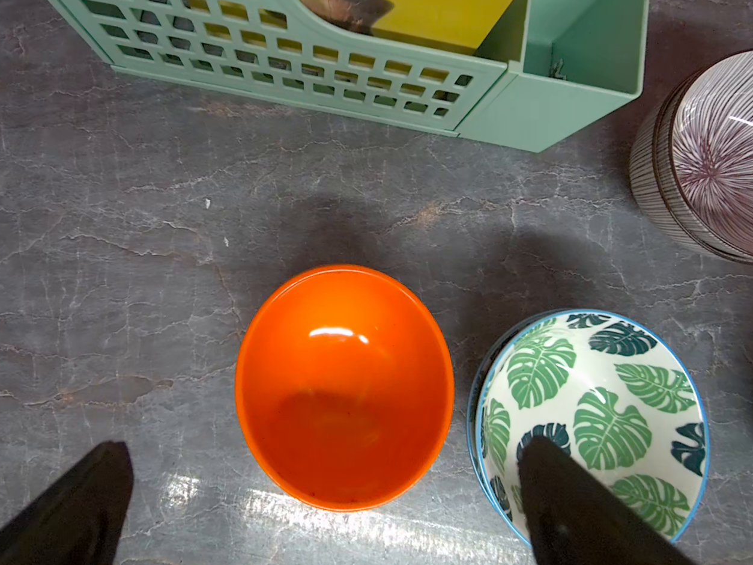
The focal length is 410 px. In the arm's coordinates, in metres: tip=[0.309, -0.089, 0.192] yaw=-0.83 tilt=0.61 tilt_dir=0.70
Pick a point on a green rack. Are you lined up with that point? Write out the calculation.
Green rack: at (209, 22)
Going straight down, the gripper lands at: (315, 355)
Error right in the picture ≈ -0.059 m
Error up in the picture ≈ 0.175 m
Picture right, in the arm's axes = (cos(yaw), sin(yaw)) = (cos(-0.83), sin(-0.83)) = (0.675, -0.738)
Picture up, in the arm's axes = (-sin(yaw), cos(yaw)) = (0.738, 0.675)
Move = error right × picture right + error up × picture up = -0.059 × (0.675, -0.738) + 0.175 × (0.738, 0.675) = (0.089, 0.162) m
New position = tip + move = (0.309, -0.089) + (0.089, 0.162) = (0.398, 0.073) m
Distance to move = √(0.089² + 0.162²) = 0.185 m
Lined up (within 0.02 m)? 0.185 ≥ 0.02, so no
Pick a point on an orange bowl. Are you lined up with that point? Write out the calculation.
Orange bowl: at (345, 385)
Going straight down, the gripper lands at: (315, 355)
Error right in the picture ≈ 0.018 m
Error up in the picture ≈ -0.017 m
Picture right, in the arm's axes = (cos(yaw), sin(yaw)) = (cos(-0.83), sin(-0.83)) = (0.675, -0.738)
Picture up, in the arm's axes = (-sin(yaw), cos(yaw)) = (0.738, 0.675)
Move = error right × picture right + error up × picture up = 0.018 × (0.675, -0.738) + (-0.017) × (0.738, 0.675) = (0.000, -0.025) m
New position = tip + move = (0.309, -0.089) + (0.000, -0.025) = (0.309, -0.114) m
Distance to move = √(0.000² + (-0.025)²) = 0.025 m
Lined up (within 0.02 m)? 0.025 ≥ 0.02, so no
